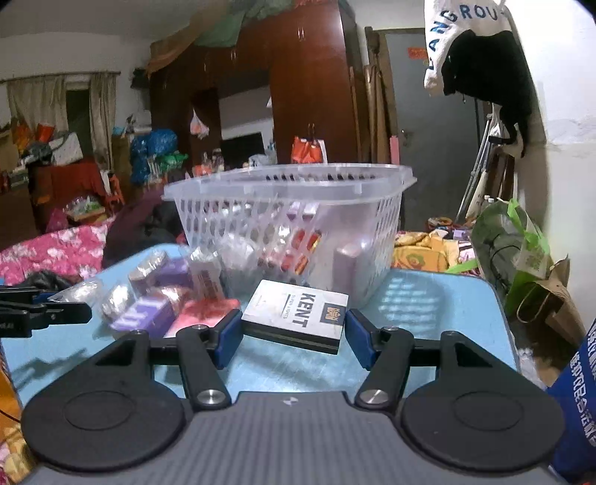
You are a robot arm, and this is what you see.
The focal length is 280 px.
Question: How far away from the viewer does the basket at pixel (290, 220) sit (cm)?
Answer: 24 cm.

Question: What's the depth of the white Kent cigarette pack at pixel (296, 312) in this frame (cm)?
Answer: 13 cm.

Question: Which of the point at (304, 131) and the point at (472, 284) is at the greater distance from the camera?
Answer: The point at (304, 131).

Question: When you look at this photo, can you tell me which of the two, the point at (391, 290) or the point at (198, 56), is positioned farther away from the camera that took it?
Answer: The point at (198, 56).

